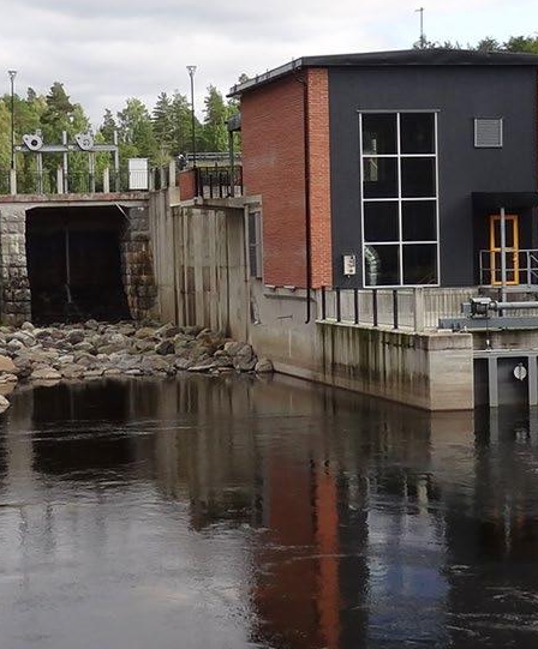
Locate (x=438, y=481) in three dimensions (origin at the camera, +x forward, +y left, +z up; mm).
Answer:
(23230, -2796, -2592)

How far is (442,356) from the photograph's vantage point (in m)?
30.7

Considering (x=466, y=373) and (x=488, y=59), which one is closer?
(x=466, y=373)

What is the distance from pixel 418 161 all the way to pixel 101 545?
2198 centimetres

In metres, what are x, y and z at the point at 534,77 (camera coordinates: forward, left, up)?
(39.11, -7.36, 6.85)

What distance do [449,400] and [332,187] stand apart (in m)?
9.27

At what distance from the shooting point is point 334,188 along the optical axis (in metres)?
37.9

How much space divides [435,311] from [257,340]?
970 centimetres

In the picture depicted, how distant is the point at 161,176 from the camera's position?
185 feet

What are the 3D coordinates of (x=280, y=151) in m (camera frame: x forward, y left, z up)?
(40.18, -0.32, 4.95)

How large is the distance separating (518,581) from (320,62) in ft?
75.1

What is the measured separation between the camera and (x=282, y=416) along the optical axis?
105ft

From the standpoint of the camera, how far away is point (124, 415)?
33523 millimetres

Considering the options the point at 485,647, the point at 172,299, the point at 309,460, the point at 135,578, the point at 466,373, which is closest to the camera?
the point at 485,647

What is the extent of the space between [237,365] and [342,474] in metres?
18.2

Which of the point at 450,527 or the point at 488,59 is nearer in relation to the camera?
the point at 450,527

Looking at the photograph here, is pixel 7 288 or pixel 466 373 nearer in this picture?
pixel 466 373

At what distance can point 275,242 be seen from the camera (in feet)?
134

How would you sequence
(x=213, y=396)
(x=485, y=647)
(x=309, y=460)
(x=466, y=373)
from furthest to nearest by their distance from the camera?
(x=213, y=396) > (x=466, y=373) > (x=309, y=460) > (x=485, y=647)

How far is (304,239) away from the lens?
38246 mm

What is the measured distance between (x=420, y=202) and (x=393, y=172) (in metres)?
1.13

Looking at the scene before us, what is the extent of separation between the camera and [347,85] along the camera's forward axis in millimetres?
37839

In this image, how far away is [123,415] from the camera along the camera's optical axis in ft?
110
